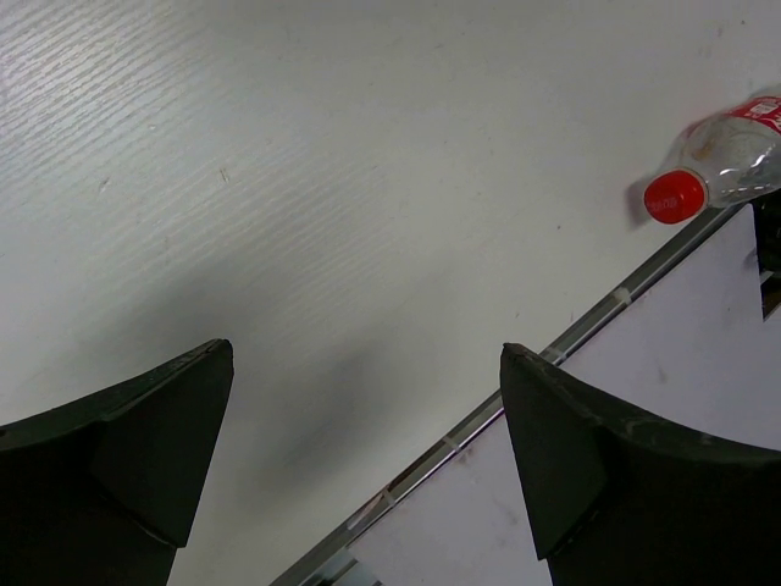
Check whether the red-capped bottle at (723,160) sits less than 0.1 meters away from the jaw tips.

No

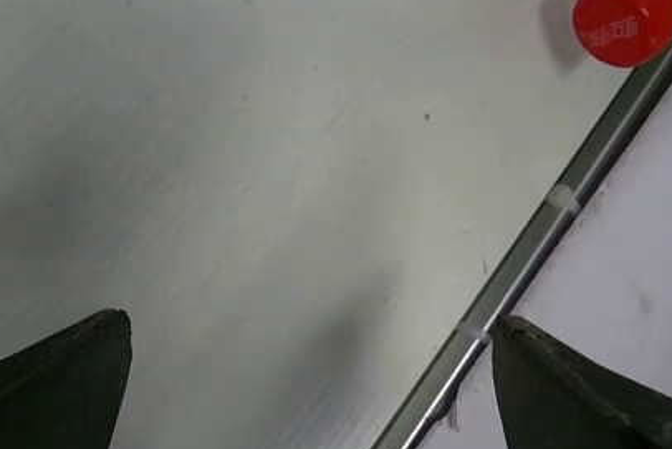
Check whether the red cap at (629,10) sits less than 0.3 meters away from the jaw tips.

Yes

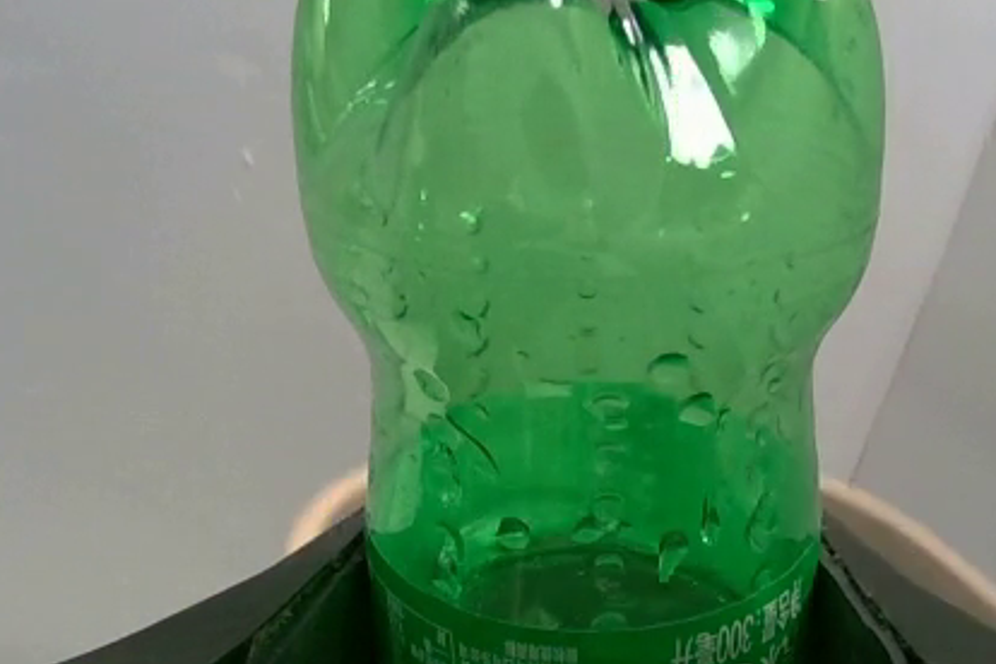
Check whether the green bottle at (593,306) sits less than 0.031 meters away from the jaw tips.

No

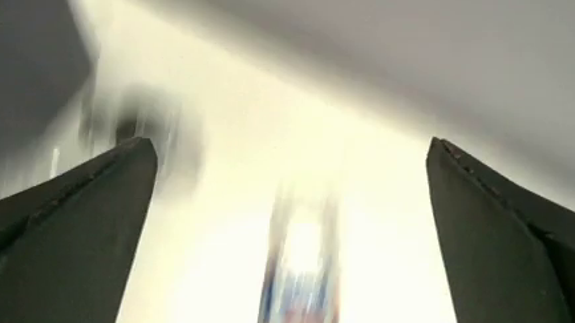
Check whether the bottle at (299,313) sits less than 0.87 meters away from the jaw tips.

Yes

